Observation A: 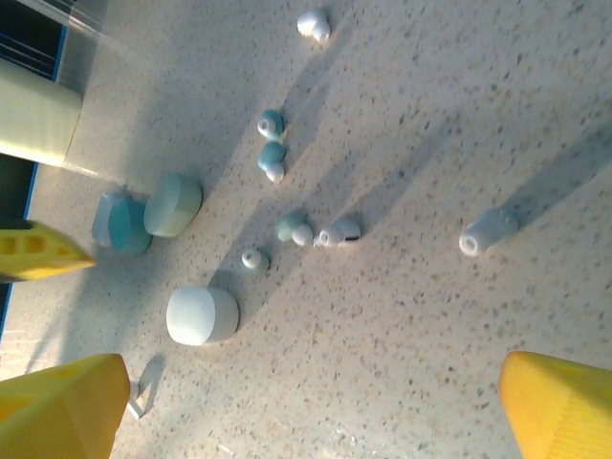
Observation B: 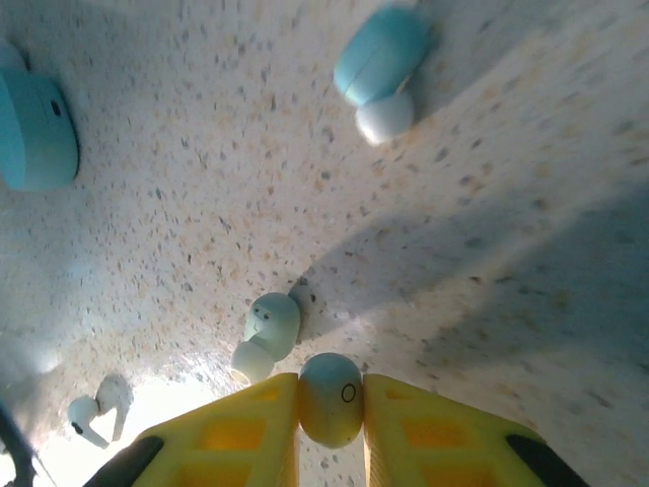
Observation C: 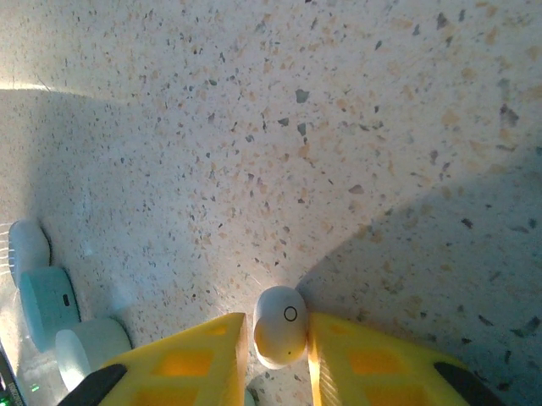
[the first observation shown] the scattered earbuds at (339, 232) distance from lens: 0.203 m.
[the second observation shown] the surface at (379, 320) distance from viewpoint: 0.103 m.
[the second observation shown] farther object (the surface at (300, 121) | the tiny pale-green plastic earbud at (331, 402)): The surface at (300, 121).
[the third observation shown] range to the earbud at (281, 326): 0.088 m.
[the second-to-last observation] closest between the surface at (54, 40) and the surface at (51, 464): The surface at (54, 40).
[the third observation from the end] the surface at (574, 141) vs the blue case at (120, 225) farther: The blue case at (120, 225).
